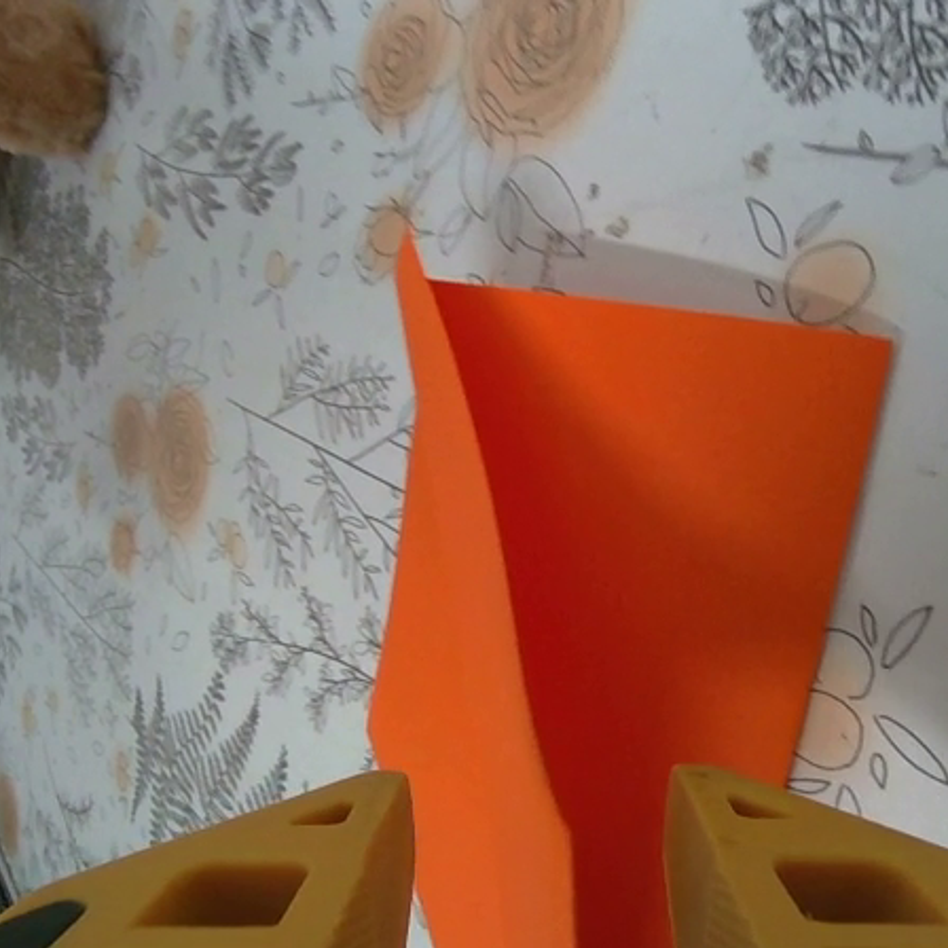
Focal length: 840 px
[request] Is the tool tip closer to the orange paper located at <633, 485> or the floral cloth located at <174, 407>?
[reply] orange paper
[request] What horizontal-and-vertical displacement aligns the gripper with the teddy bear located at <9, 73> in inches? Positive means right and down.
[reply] [-6.9, -3.1]
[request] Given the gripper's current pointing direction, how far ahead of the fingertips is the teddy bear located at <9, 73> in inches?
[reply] 9.5
